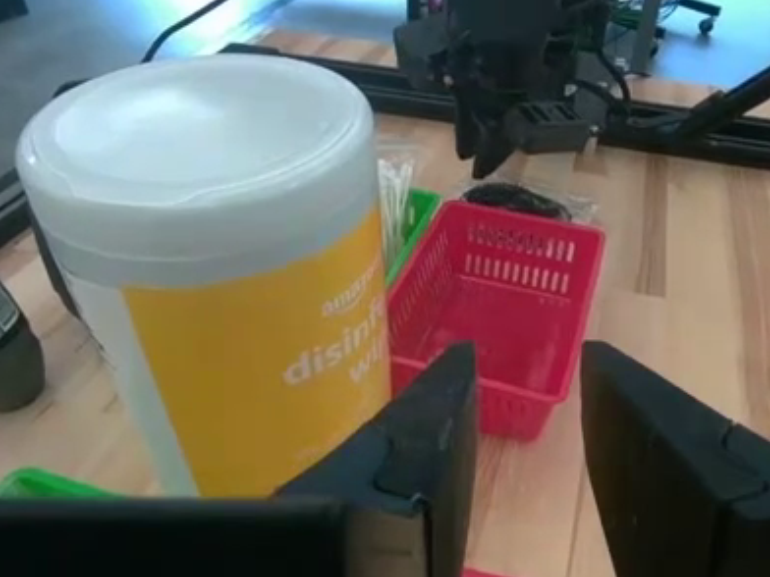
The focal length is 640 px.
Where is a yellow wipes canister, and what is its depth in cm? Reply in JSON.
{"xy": [230, 273], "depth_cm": 17.9}
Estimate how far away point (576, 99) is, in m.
0.635
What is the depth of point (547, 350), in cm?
41.7
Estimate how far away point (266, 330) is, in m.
0.197
